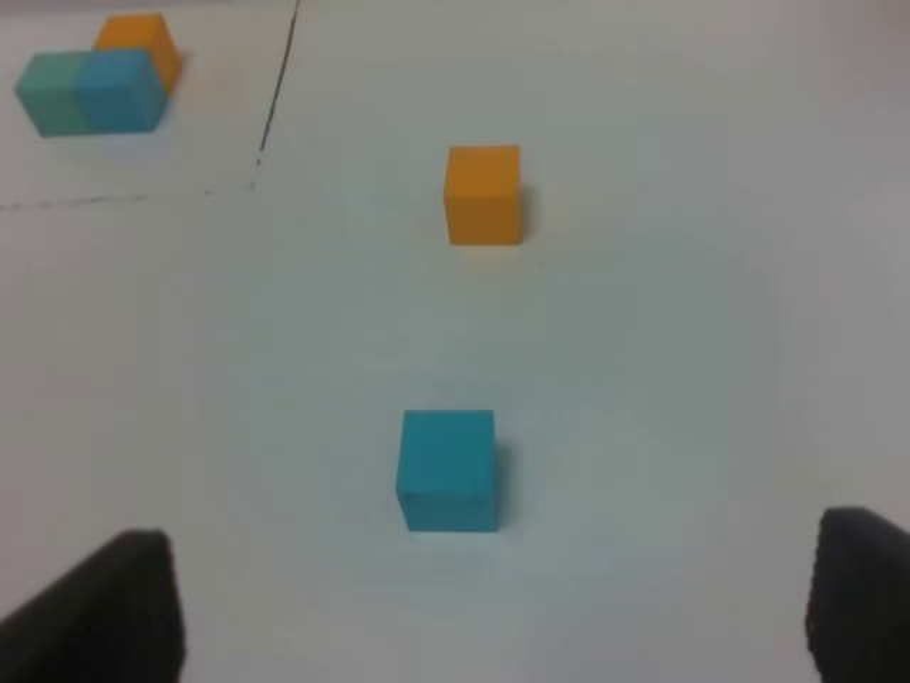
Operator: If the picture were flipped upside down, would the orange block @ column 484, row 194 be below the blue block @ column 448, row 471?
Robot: yes
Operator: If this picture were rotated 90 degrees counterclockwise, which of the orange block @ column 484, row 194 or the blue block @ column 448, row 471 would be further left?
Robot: the orange block
